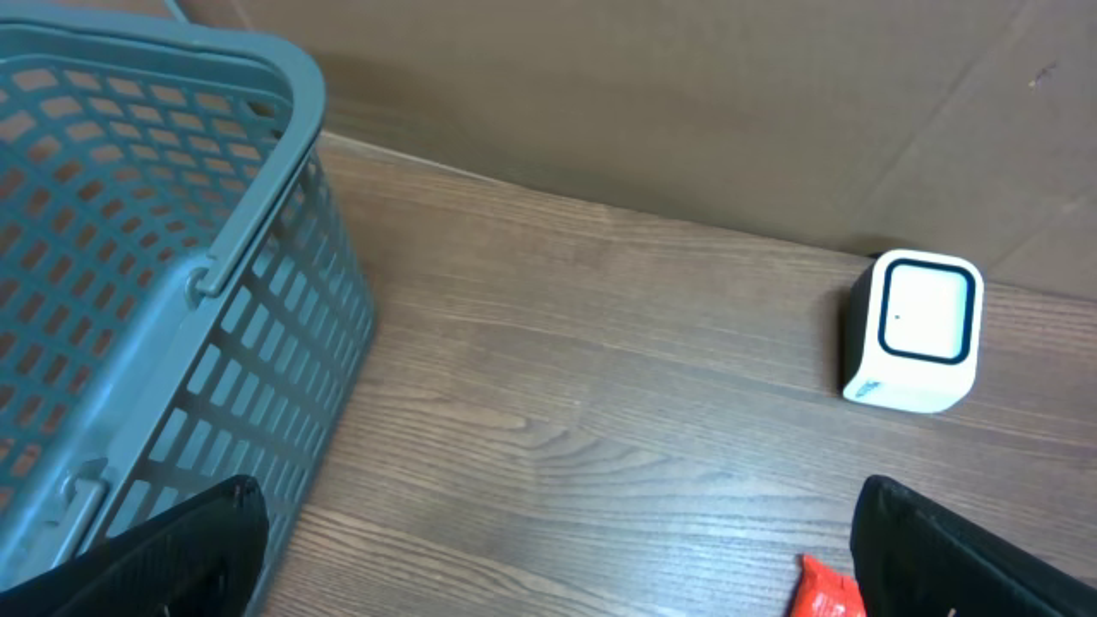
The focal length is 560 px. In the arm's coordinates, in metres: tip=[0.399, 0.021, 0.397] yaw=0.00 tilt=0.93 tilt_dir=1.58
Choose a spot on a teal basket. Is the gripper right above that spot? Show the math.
Teal basket: pixel (189, 302)
Going straight down, the gripper lands at: (551, 577)
Error right in the image ≈ -0.182 m
Error up in the image ≈ 0.115 m
Image right, in the arm's axes = (cos(yaw), sin(yaw)) = (cos(0.00), sin(0.00)) = (1.000, 0.000)
Image up, in the arm's axes = (-sin(yaw), cos(yaw)) = (0.000, 1.000)
Move = error right * image right + error up * image up = -0.182 * (1.000, 0.000) + 0.115 * (0.000, 1.000) = (-0.182, 0.115) m
Target = tip + move = (0.399, 0.021) + (-0.182, 0.115) = (0.217, 0.136) m
Length of the move = sqrt((-0.182)^2 + 0.115^2) = 0.215 m
Lined up (within 0.02 m)? 0.215 >= 0.02, so no
